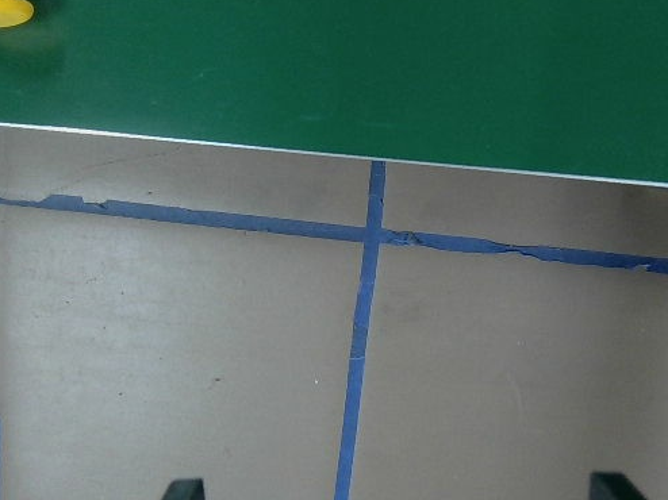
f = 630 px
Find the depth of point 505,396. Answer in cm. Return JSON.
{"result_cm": 41.9}
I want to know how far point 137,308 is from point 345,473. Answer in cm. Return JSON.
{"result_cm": 18.2}
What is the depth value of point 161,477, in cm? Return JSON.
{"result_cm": 43.8}
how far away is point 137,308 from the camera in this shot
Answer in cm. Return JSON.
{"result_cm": 42.1}
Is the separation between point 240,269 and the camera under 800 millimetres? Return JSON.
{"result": true}
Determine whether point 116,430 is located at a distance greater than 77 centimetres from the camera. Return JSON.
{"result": false}
